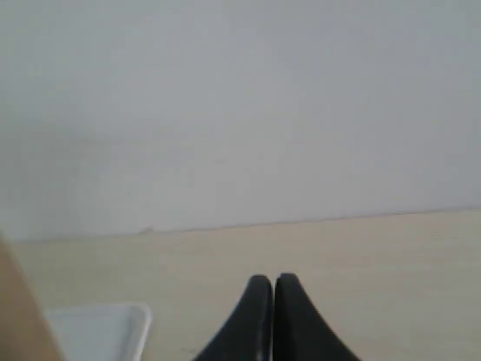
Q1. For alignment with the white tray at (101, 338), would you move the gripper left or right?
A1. left

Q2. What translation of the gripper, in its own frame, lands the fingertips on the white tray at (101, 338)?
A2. 17.9cm left; 23.0cm down; 26.8cm forward

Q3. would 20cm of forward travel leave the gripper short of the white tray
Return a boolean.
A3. true

